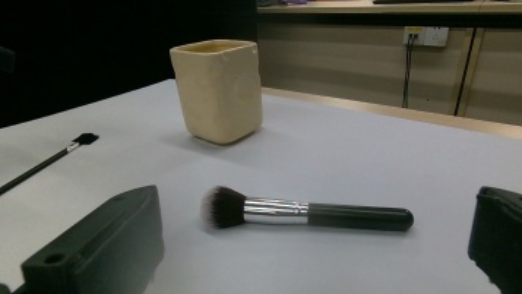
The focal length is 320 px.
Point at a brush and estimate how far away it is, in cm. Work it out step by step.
Location: (231, 209)
Endpoints: (204, 205), (406, 230)
Apparent size = sqrt((406 - 204)^2 + (230 - 205)^2) = 204 px
Actual size: about 15.6 cm
Depth = focal length * actual size / apparent size = 320 * 15.6 / 204 = 24.5 cm
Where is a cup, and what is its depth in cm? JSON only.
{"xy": [214, 63], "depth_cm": 33.2}
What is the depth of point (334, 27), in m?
1.495
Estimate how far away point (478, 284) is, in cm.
19.7
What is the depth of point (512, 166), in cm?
31.3
